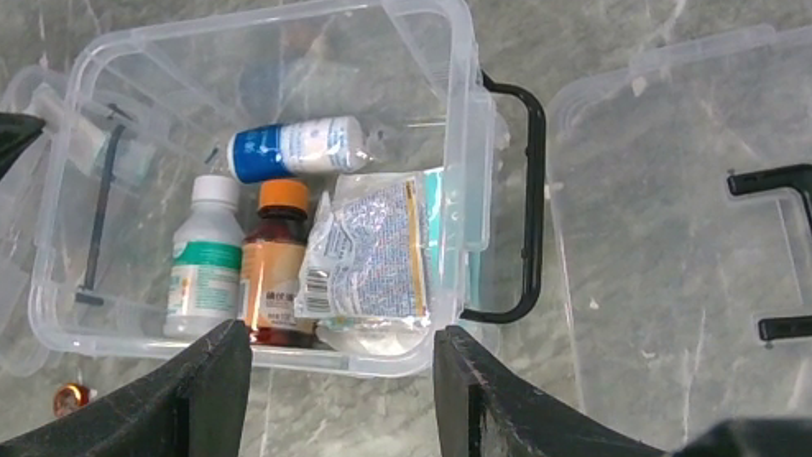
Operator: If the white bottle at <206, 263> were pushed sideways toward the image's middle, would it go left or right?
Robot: right
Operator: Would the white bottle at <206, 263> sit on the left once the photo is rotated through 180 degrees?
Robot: no
